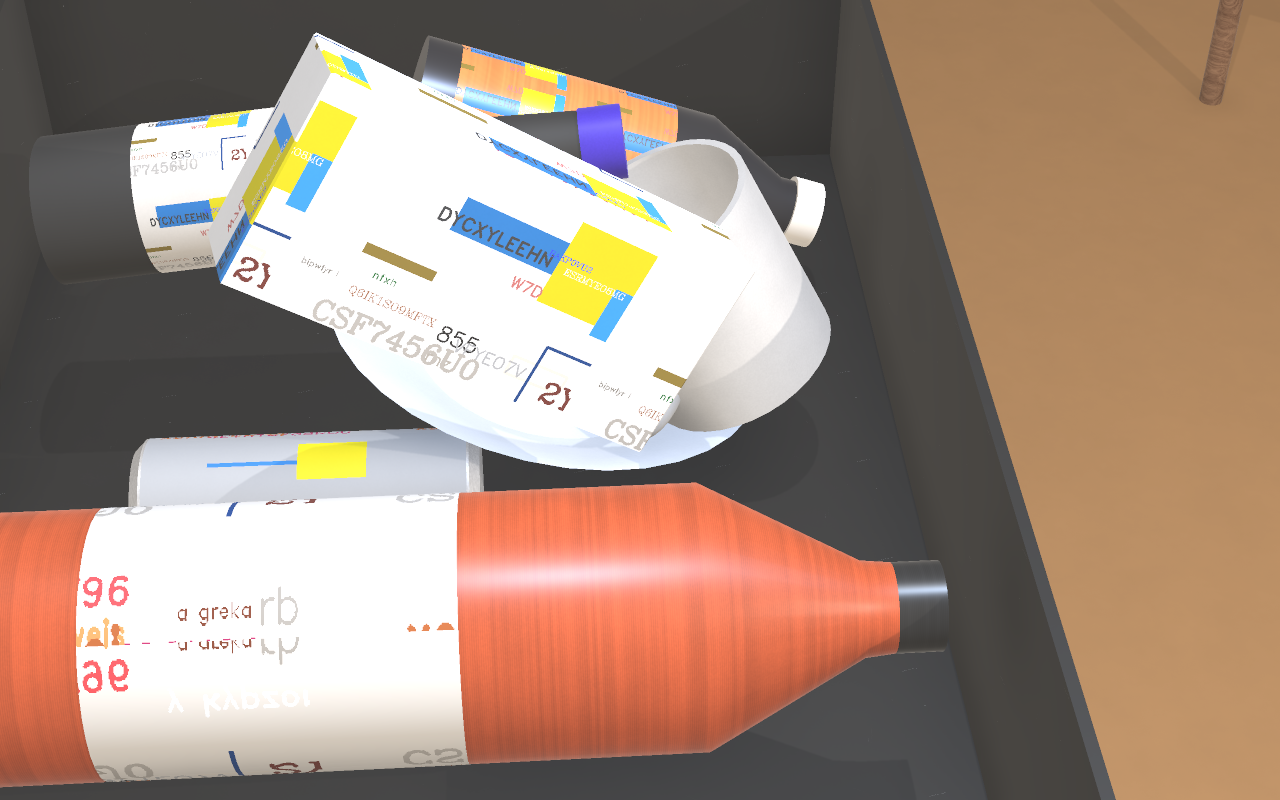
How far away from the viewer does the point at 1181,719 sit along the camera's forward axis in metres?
1.72

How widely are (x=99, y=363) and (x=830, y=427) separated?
1.076 ft

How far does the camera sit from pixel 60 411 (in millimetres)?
869

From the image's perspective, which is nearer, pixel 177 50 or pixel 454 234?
pixel 454 234

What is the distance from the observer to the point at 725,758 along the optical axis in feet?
2.36

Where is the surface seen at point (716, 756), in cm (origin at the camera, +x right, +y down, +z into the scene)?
(2.8, 12.9, 72.1)

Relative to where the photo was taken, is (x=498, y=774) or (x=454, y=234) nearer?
(x=454, y=234)

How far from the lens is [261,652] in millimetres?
603

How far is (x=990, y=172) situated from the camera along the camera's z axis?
2.37m

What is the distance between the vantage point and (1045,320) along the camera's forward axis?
2.15 m

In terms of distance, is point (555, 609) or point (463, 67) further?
point (463, 67)

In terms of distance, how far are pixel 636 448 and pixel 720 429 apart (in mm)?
81

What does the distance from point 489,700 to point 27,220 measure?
445 millimetres

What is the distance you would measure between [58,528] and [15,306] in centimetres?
31.6

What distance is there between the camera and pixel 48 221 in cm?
77.4

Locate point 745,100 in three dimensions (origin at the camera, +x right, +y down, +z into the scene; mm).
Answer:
(53, -151, 1005)

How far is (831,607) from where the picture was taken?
632mm
